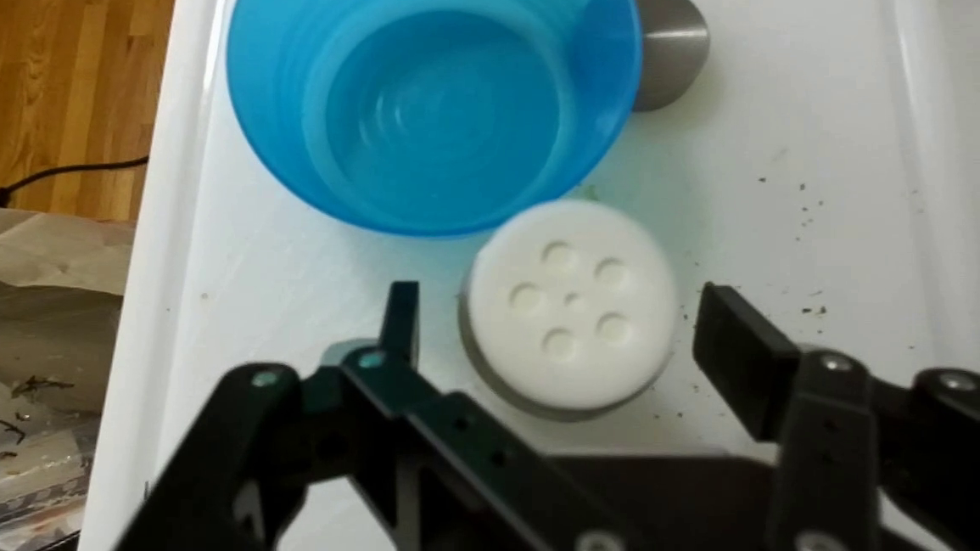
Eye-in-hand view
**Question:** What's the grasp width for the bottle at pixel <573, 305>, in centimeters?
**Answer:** It measures about 3.9 centimeters.

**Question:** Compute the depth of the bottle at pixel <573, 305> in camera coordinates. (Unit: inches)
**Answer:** About 4.5 inches from the camera.

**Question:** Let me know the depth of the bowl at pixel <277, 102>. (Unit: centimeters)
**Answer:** That's 19.9 centimeters.

